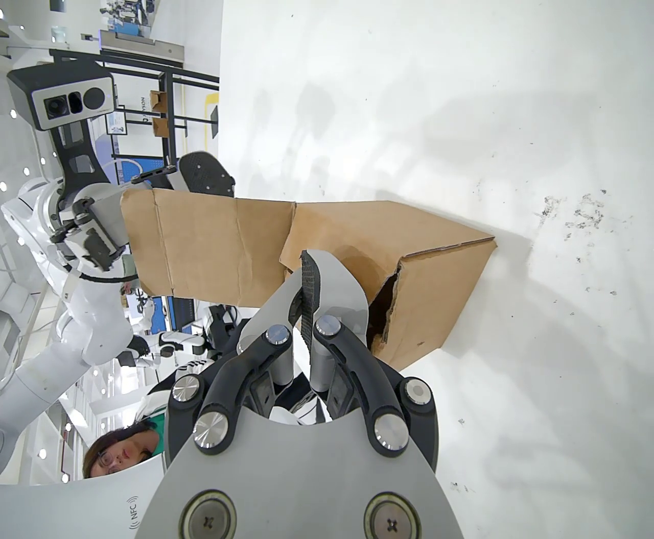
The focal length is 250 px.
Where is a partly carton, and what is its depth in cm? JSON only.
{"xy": [416, 264], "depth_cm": 9.4}
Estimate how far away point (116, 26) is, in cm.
355.6
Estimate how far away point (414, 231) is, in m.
0.116
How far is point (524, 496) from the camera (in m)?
0.128
